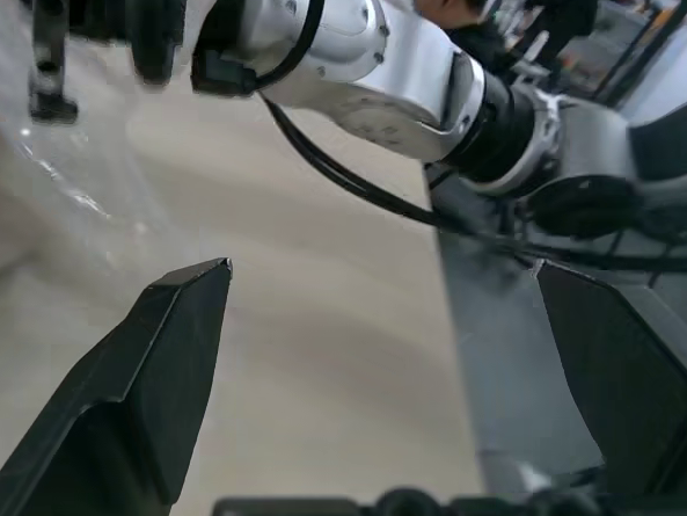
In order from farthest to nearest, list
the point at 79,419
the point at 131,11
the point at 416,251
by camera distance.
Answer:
the point at 416,251, the point at 131,11, the point at 79,419

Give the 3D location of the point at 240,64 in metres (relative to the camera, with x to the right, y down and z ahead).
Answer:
(-0.043, -0.081, 0.190)

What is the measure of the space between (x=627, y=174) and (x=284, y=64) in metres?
0.195

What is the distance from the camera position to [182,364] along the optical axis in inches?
2.88

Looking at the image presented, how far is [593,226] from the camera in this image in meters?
0.265

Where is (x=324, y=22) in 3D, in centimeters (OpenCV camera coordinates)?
(-0.8, -9.9, 18.9)

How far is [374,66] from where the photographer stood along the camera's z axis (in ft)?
0.697

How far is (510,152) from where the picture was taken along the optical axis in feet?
0.837

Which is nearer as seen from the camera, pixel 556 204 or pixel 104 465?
pixel 104 465

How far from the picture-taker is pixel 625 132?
0.260m

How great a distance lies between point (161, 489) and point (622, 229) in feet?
0.917

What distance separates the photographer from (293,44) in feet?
0.617

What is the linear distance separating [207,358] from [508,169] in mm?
223

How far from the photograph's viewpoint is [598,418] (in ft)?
0.248

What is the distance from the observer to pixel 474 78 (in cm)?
23.2

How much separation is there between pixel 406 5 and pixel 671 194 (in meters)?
0.177

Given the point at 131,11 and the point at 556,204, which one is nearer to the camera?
the point at 131,11

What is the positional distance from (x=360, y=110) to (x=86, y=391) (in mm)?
200

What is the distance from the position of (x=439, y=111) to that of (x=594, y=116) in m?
0.097

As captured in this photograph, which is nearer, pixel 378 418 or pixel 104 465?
pixel 104 465

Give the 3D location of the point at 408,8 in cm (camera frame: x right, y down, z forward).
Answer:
(3.1, -12.1, 21.8)

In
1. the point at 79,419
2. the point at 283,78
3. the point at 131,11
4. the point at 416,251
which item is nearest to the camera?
the point at 79,419

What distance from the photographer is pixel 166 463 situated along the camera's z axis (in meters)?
0.068
